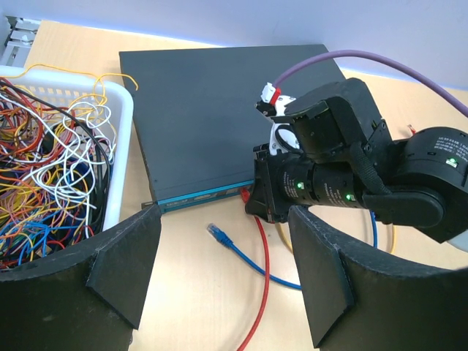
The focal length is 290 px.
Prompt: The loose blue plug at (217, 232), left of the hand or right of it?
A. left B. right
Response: A

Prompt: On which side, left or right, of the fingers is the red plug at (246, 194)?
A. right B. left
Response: A

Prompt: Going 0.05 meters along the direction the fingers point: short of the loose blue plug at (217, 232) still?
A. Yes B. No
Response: A

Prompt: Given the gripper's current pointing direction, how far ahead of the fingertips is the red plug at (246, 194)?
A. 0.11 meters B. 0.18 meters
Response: B

